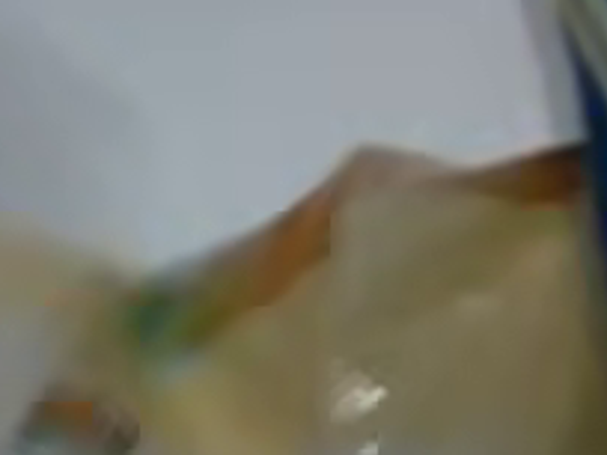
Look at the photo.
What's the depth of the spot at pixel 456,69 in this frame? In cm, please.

Around 27.9 centimeters.

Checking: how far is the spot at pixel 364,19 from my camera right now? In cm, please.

Around 28.2 centimeters.

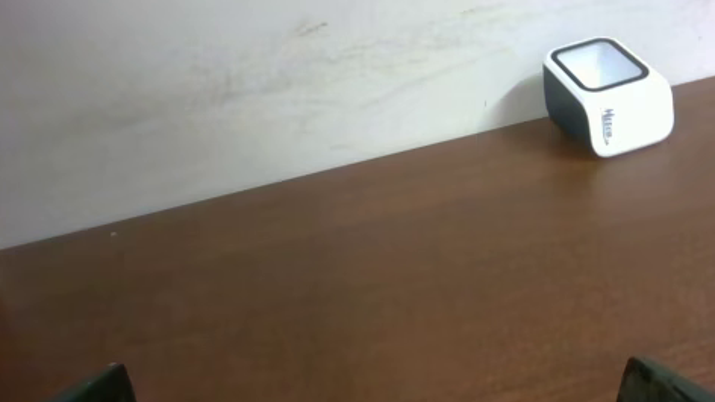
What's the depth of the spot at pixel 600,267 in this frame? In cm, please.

Around 35.8 centimeters.

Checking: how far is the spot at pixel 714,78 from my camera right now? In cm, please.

Around 58.9 centimeters.

